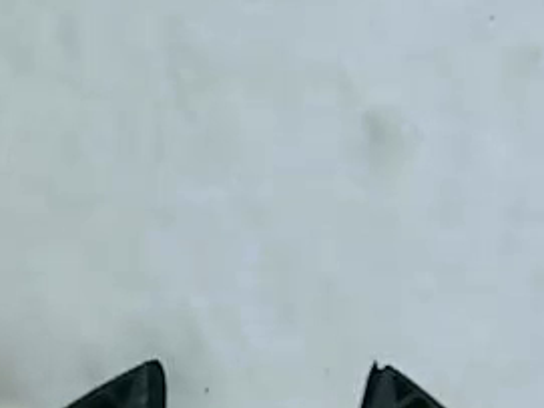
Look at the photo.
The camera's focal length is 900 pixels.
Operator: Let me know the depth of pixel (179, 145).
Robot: 193 millimetres
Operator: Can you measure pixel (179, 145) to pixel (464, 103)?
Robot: 61 millimetres
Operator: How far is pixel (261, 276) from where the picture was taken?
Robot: 185 millimetres
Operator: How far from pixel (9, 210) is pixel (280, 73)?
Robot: 64 millimetres
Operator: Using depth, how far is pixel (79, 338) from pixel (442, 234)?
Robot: 78 millimetres
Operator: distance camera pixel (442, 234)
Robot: 189 millimetres
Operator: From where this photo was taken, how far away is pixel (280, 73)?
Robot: 199 millimetres
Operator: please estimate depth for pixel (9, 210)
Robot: 188 millimetres
